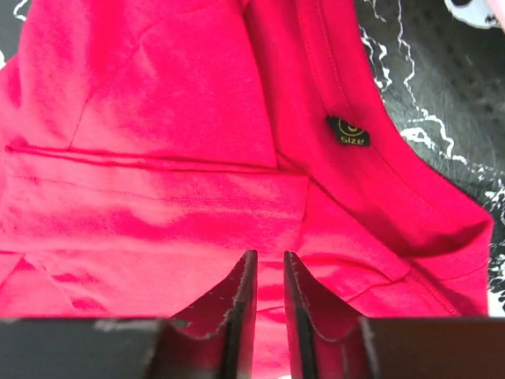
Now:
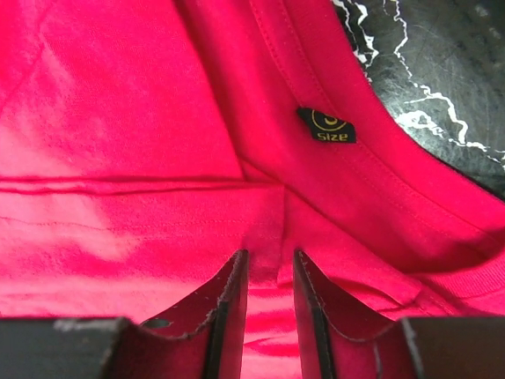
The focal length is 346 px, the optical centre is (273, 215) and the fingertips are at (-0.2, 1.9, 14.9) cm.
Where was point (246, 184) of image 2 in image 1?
[279, 173]
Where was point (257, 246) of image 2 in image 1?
[281, 225]
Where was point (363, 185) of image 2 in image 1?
[371, 182]
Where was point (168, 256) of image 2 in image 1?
[206, 226]
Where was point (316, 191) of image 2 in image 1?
[333, 183]
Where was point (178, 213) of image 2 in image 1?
[220, 191]
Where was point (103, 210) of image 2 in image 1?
[158, 183]
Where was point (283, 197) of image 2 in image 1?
[307, 186]
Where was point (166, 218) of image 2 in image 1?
[210, 194]
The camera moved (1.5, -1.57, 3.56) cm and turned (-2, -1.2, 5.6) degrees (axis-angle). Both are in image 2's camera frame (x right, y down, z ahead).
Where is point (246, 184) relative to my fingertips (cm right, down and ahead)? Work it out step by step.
In image 1: (279, 173)
Lens distortion: small
Without the rotation = (279, 173) rotated by (2, 1.2, -5.6) degrees = (282, 160)
Shift in x = 282 - 246 = 36 px
Pixels from centre = 282 - 273 = 9 px
Depth = (focal length * move right - pixels from centre * move ahead) / shift = (346 * 1.5 - 9 * 3.56) / 36 = (519 - 32.04) / 36 = 486.96 / 36 = 13.5 cm
Right of the camera = (x - centre x) * depth / focal length = (246 - 273) * 13.5 / 346 = -1.1 cm
Down from the camera = (y - centre y) * depth / focal length = (184 - 215) * 13.5 / 346 = -1.2 cm
From the fingertips = (right, down, depth) - fingertips = (-1.1, -1.2, 13.5) - (-0.2, 1.9, 14.9) = (-0.9, -3.1, -1.4) cm
If I closed now, would that point be between the fingertips? no
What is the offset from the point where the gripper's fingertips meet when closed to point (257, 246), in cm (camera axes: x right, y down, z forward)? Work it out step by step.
In image 1: (281, 225)
Lens distortion: small
Without the rotation = (281, 225) rotated by (2, 1.2, -5.6) degrees = (289, 212)
Shift in y = 212 - 246 = -34 px
Pixels from centre = 212 - 215 = -3 px
Depth = (focal length * move down - pixels from centre * move ahead) / shift = (346 * (-1.57) - (-3) * 3.56) / (-34) = (-543.22 - (-10.68)) / (-34) = -532.54 / (-34) = 15.7 cm
Right of the camera = (x - centre x) * depth / focal length = (257 - 273) * 15.7 / 346 = -0.7 cm
Down from the camera = (y - centre y) * depth / focal length = (246 - 215) * 15.7 / 346 = 1.4 cm
From the fingertips = (right, down, depth) - fingertips = (-0.7, 1.4, 15.7) - (-0.2, 1.9, 14.9) = (-0.5, -0.5, 0.8) cm
If I closed now, would that point be between the fingertips? maybe
